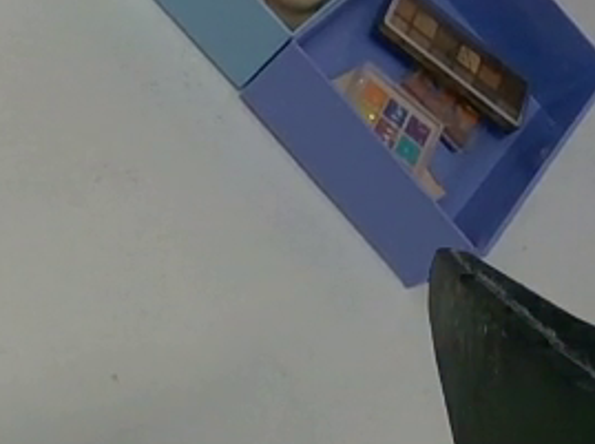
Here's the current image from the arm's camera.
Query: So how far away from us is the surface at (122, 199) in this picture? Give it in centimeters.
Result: Approximately 49 centimeters
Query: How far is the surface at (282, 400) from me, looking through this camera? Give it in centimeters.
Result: Approximately 49 centimeters
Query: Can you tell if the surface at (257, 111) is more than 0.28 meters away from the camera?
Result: Yep
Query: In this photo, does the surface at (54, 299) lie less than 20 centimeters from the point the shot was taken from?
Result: Nope
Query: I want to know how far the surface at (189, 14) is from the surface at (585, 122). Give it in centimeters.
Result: Approximately 36 centimeters
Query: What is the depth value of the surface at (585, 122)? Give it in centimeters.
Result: Approximately 72 centimeters
